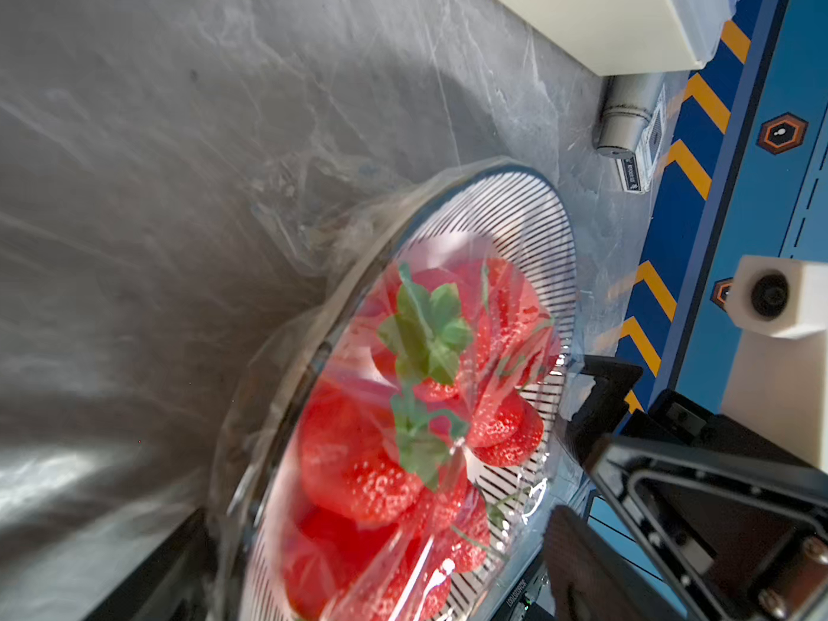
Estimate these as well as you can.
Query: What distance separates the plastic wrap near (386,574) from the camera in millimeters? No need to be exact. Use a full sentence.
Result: The plastic wrap near (386,574) lies at roughly 106 mm from the camera.
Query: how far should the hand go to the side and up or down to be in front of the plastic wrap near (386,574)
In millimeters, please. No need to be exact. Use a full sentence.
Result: The horizontal and vertical correction to target the plastic wrap near (386,574) is 0 mm right and 20 mm down.
